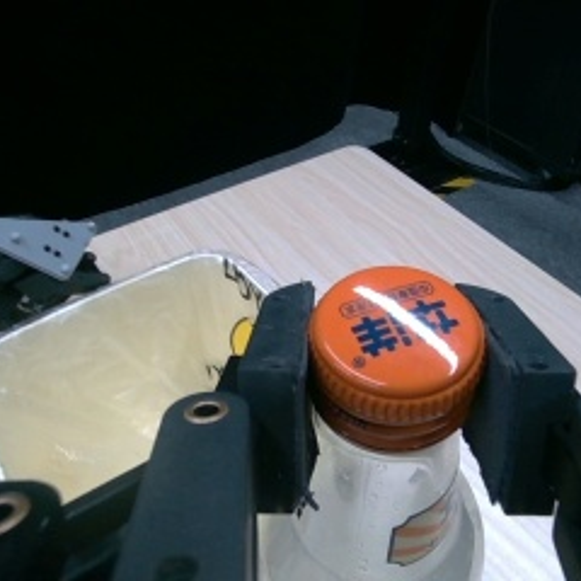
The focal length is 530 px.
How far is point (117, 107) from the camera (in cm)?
124.7
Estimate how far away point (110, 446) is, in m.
0.348
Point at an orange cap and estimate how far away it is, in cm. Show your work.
Location: (398, 332)
Edges: (397, 267), (397, 449)
Size in the image = 449 − 267 = 182 px
Physical size ≈ 3.1 cm
Distance = focal length × physical size ÷ size in the image = 530 × 3.1 ÷ 182 = 9.0 cm
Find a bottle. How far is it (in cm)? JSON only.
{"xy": [386, 526], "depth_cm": 8.8}
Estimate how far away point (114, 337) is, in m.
0.329
